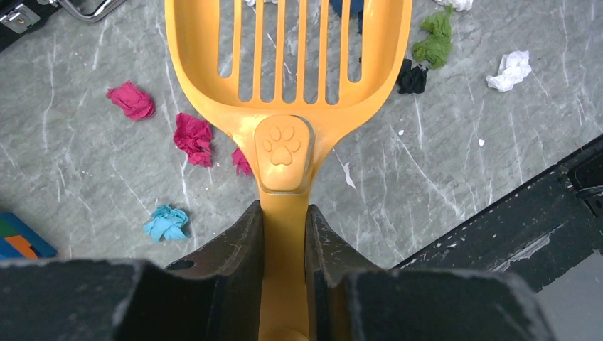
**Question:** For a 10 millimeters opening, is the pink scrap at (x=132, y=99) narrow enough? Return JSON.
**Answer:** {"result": false}

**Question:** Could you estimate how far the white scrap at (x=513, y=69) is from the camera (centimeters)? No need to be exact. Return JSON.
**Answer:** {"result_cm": 38}

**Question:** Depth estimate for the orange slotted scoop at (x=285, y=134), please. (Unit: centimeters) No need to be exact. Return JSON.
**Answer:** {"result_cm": 11}

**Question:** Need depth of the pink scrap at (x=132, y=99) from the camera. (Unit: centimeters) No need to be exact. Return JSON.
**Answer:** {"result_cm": 32}

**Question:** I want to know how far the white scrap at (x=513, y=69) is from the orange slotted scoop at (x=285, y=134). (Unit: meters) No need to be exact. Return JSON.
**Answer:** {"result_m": 0.40}

